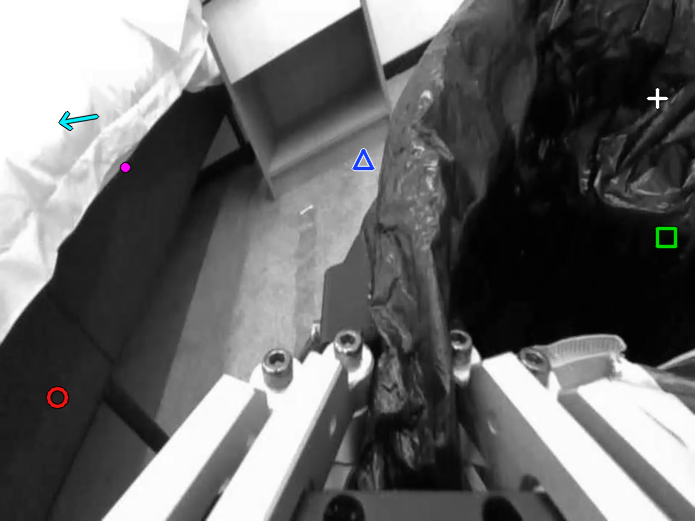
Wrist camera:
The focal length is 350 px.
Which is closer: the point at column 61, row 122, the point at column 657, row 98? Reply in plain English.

In the comparison between the point at column 61, row 122 and the point at column 657, row 98, the closer to the camera is the point at column 657, row 98.

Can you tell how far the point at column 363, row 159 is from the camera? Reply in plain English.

The scene depth at the point at column 363, row 159 is 39.9 inches.

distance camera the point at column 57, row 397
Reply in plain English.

Seen from the camera, the point at column 57, row 397 lies at a depth of 16.5 inches.

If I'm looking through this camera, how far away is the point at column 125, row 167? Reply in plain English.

The range from the camera to the point at column 125, row 167 is 23.7 inches.

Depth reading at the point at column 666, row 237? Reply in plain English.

The distance from the camera to the point at column 666, row 237 is 7.0 inches.

